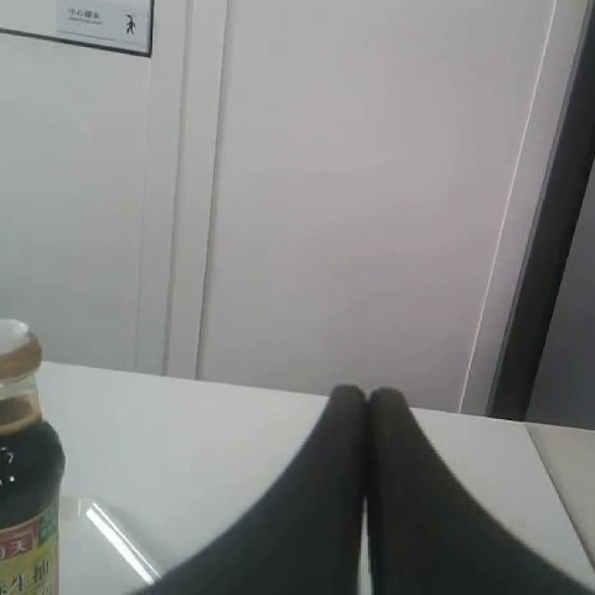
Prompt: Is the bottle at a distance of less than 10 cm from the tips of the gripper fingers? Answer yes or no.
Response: No

